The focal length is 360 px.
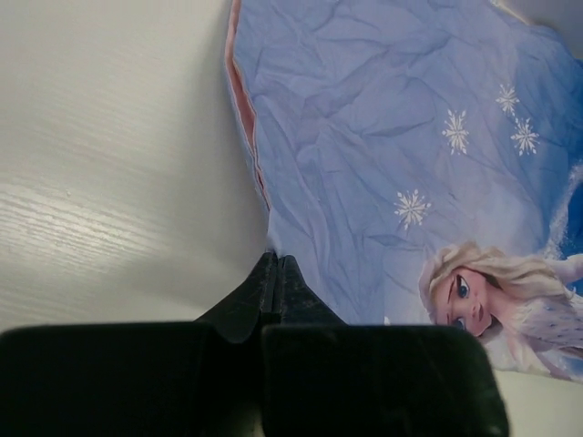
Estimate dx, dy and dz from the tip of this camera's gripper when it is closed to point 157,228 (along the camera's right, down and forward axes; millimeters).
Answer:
(-77, -13, 67)

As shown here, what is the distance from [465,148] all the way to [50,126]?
1.089 feet

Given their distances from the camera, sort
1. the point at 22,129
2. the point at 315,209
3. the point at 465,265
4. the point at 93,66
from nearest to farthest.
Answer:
the point at 22,129, the point at 93,66, the point at 315,209, the point at 465,265

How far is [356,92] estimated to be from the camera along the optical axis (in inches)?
11.61

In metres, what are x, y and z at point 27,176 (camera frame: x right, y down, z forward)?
(-0.146, -0.026, 0.193)

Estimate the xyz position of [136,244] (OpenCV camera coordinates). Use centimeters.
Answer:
(-9.3, 1.2, 21.0)

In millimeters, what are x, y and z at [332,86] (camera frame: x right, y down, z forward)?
(31, -110, 286)

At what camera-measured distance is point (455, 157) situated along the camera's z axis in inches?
13.05

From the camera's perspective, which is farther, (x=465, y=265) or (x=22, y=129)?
(x=465, y=265)

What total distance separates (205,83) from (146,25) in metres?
0.052

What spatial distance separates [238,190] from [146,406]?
216 mm

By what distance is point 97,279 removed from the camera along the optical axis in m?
0.199

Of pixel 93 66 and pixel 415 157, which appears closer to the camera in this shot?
pixel 93 66

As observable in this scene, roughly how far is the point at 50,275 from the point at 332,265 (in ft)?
0.583

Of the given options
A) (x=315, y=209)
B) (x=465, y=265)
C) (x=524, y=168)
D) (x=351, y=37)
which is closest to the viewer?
(x=315, y=209)

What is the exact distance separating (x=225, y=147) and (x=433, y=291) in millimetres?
211

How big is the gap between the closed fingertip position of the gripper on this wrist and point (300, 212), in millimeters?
114

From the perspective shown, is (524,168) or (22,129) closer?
(22,129)

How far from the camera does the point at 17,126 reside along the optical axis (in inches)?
7.66

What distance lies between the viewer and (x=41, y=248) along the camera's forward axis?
0.626 ft

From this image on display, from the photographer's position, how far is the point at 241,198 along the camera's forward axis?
0.242 meters

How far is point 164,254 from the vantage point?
216 millimetres

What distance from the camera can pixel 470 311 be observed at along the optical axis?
318 millimetres

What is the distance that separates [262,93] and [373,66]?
0.358 feet

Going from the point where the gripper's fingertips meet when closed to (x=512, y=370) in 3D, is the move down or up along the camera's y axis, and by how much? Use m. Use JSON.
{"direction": "down", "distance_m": 0.119}

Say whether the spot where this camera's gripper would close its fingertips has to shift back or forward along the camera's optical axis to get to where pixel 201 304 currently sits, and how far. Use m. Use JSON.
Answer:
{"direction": "forward", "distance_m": 0.070}

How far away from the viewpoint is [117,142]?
0.703 ft
